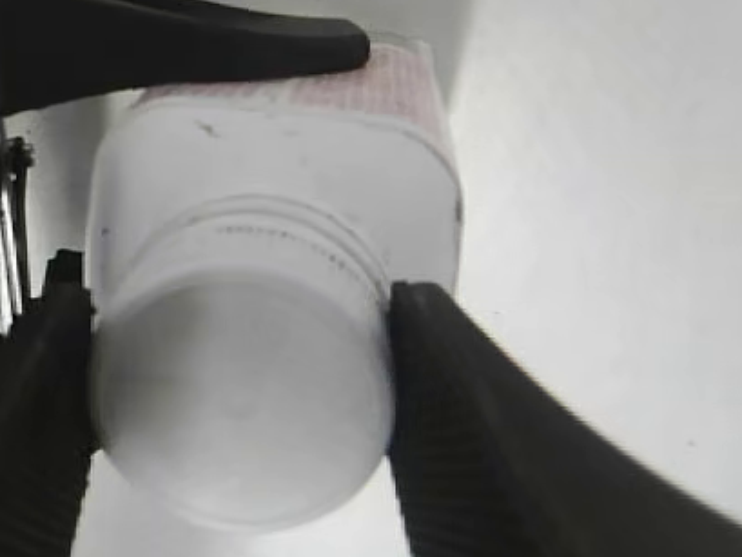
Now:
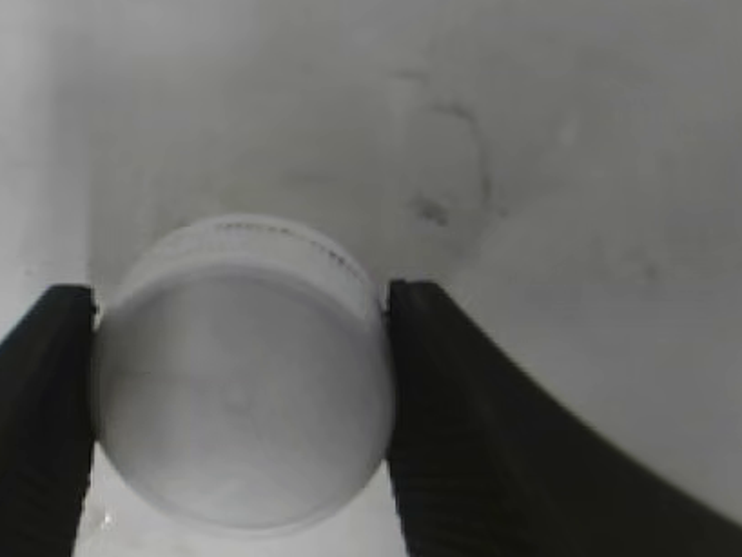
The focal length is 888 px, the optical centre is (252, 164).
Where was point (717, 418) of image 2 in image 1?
out of view
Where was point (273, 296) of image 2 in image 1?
moved
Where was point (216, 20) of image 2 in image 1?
out of view
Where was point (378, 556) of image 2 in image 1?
out of view
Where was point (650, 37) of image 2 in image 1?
out of view
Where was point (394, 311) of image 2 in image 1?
on the gripper
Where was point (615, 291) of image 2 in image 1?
out of view
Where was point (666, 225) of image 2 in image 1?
out of view
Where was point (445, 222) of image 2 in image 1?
out of view
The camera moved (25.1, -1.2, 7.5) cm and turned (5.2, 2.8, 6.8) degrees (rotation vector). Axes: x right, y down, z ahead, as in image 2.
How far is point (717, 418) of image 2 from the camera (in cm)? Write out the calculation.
Match in image 1: out of view, so can't triangulate
Depth ≈ 12.9 cm
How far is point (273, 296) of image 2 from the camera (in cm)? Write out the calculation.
Match in image 1: it moved, so can't triangulate
Depth ≈ 10.3 cm
